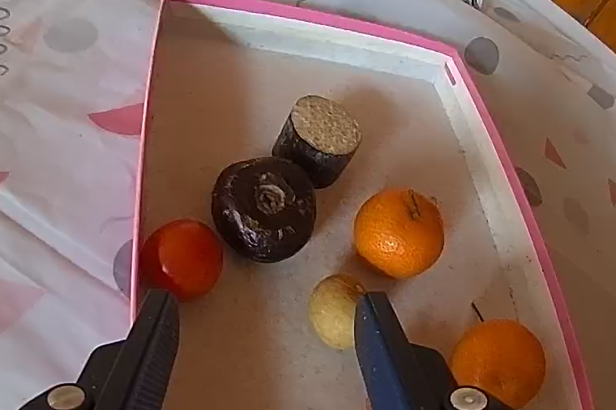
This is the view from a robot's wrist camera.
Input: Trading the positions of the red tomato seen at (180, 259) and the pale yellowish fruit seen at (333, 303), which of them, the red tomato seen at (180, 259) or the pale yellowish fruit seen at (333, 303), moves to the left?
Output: the pale yellowish fruit
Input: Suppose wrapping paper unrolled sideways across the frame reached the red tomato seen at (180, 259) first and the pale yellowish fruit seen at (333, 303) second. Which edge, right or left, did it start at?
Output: left
